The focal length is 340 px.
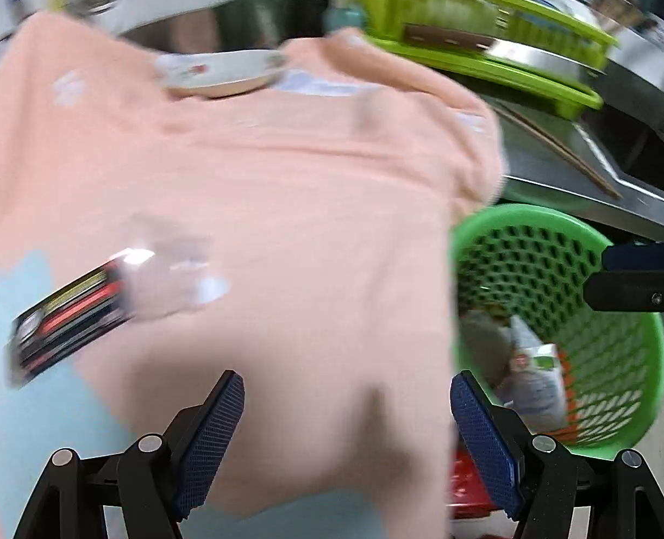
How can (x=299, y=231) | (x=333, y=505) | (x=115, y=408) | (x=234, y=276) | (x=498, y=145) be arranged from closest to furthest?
(x=333, y=505) < (x=115, y=408) < (x=234, y=276) < (x=299, y=231) < (x=498, y=145)

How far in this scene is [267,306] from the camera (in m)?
0.20

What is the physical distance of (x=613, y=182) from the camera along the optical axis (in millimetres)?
317

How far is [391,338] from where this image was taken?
187 millimetres

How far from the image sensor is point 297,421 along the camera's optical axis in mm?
160

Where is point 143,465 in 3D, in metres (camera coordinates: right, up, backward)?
(-0.046, -0.046, -0.061)

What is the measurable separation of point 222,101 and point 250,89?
0.05 m

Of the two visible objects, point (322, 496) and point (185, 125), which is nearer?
point (322, 496)

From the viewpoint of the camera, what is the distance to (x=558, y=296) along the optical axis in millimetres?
365

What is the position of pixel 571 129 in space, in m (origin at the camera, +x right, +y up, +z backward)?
(0.378, 0.233, -0.399)

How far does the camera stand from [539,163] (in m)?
0.32

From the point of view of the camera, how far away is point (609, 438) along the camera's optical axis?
18.3cm

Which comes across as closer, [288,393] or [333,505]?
[333,505]

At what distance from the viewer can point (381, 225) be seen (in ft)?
0.79

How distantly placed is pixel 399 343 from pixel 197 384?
0.12 meters

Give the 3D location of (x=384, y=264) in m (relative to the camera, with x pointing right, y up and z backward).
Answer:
(0.034, 0.003, -0.218)

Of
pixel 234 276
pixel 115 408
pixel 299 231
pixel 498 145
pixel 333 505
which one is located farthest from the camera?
pixel 498 145

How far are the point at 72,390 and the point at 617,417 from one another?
18.14 inches

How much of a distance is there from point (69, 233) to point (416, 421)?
13.10 inches

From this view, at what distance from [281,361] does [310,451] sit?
53 mm

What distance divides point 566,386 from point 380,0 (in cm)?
58.6

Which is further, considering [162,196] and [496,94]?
[496,94]

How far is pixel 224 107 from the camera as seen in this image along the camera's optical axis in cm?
36.0
